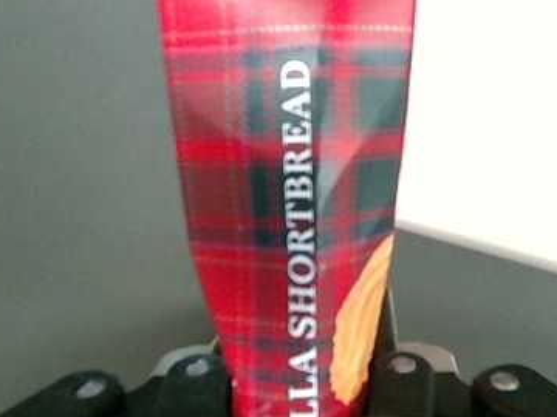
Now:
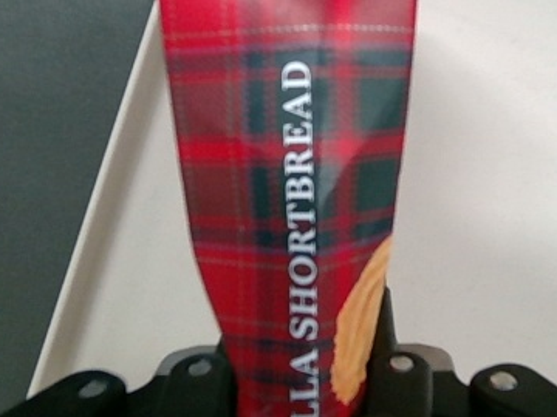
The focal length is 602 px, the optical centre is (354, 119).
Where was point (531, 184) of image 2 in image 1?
[495, 50]
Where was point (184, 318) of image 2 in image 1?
hidden
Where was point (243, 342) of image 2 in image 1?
on the gripper
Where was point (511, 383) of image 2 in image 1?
on the gripper
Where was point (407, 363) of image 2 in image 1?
on the gripper
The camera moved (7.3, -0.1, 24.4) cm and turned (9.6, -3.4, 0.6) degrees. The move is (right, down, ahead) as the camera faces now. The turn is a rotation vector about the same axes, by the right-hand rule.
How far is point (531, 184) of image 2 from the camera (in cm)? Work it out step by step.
Same point in image 1: (495, 50)
Lens distortion: small
Without the rotation = (495, 50) rotated by (-9.6, 3.4, -0.6) degrees = (532, 149)
Shift in y = 149 - 184 = -35 px
Pixels from centre = 149 - 119 = 30 px
Depth = (focal length * move down - pixels from centre * move ahead) / shift = (602 * (-0.1) - 30 * 24.4) / (-35) = (-60.2 - 732) / (-35) = -792.2 / (-35) = 22.6 cm
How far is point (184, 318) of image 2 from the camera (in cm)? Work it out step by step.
Same point in image 1: hidden, so can't triangulate
Estimated depth: about 22.6 cm
